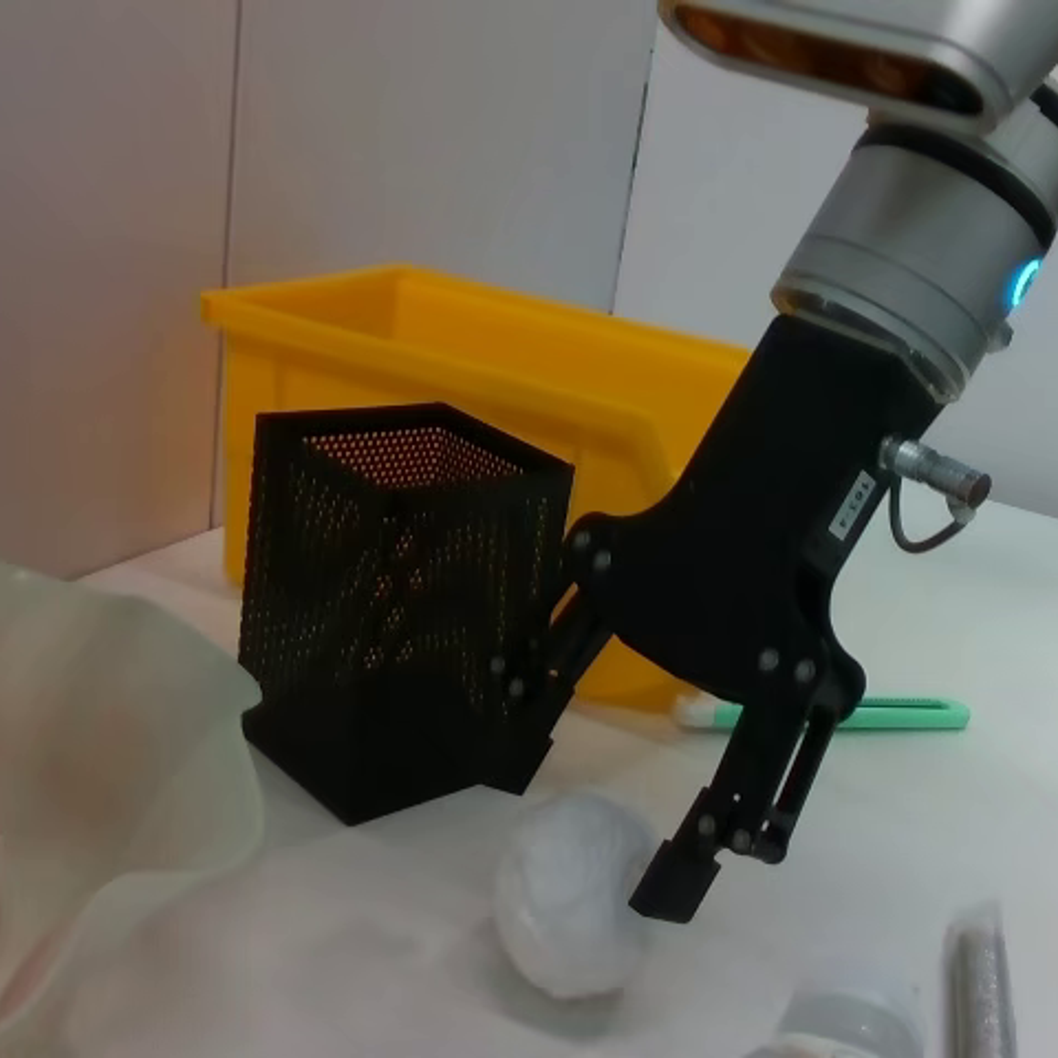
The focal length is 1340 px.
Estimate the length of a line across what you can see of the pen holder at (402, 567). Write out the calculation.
Actual size ≈ 13.6 cm
Edges: (387, 813), (417, 406)
Apparent size = √((417 − 387)² + (813 − 406)²) = 408 px
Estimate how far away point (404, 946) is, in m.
0.362
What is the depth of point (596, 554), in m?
0.332
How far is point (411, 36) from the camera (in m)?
0.639
